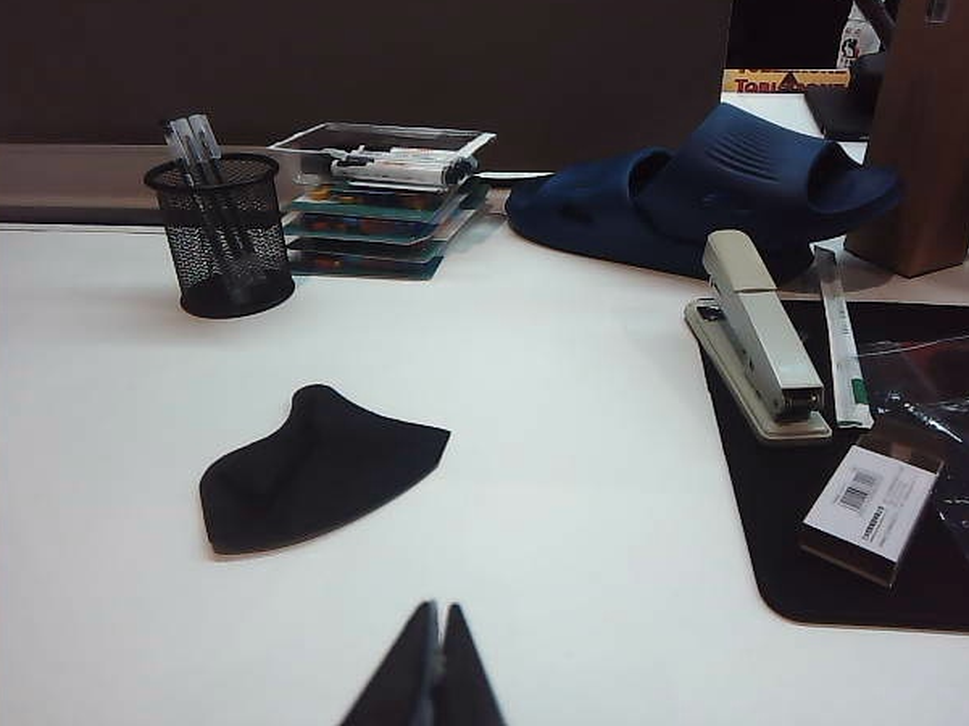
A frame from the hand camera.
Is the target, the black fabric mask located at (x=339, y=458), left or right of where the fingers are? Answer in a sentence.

To bring the tool in line with the black fabric mask located at (x=339, y=458), nudge it left.

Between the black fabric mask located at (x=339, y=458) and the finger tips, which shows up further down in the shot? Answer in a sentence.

The finger tips are further down in the shot.

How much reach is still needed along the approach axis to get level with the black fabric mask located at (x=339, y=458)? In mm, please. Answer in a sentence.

The forward offset of the black fabric mask located at (x=339, y=458) from the gripper's fingertips along the gripper's axis is 227 mm.

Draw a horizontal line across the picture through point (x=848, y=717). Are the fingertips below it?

No.

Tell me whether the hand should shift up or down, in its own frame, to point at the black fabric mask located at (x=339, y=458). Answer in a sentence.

For pointing at the black fabric mask located at (x=339, y=458), the required vertical shift in the tool frame is down.

